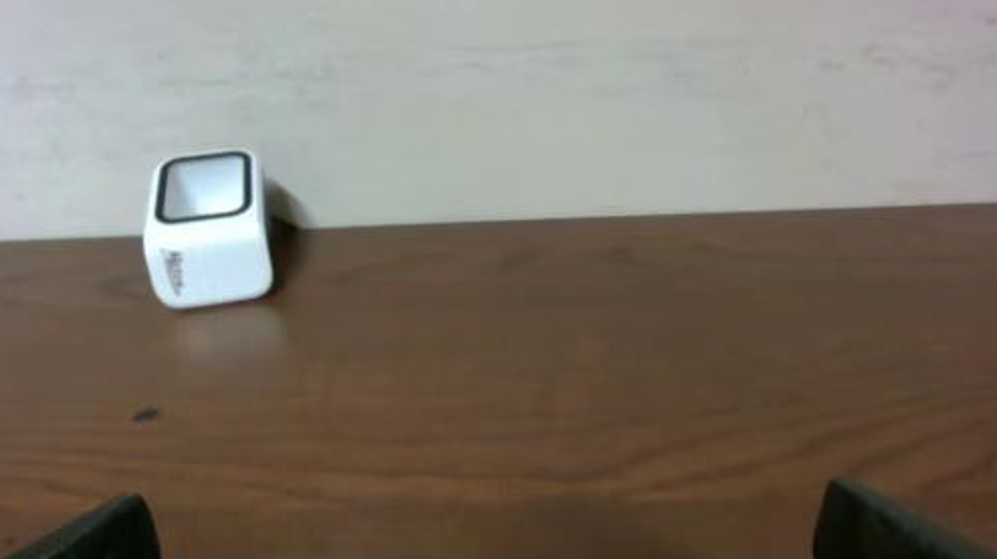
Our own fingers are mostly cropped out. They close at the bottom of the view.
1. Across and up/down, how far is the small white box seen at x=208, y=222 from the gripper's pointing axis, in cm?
Move 19.4cm to the left and 6.9cm down.
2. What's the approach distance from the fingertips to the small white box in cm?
Approximately 38.1cm.
